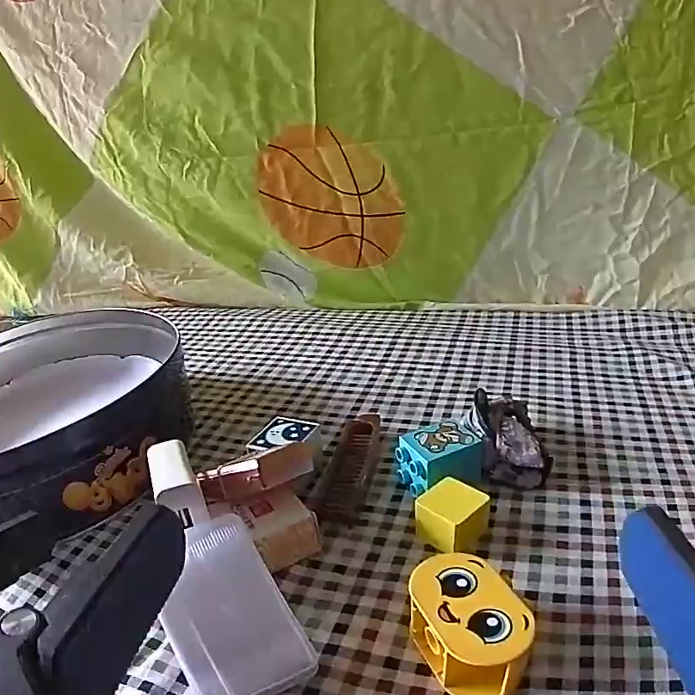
- I want a half-size crop that excludes the yellow smiley block at (469, 624). Which half do I discard, right or left?
= right
- If pixels are streamed from the bottom row upward, does the yellow smiley block at (469, 624) arrive after the yellow cube at (449, 512)?
= no
- Would the camera flash's light be stronger by the time it reached the brown comb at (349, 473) than at the yellow smiley block at (469, 624)?
= no
- Picture this frame reflected across its vertical center line. On which side of the yellow smiley block at (469, 624), right or left, does the brown comb land?
= right
- Reading the picture as a north-up map, is the brown comb further south than the yellow smiley block at (469, 624)?
= no
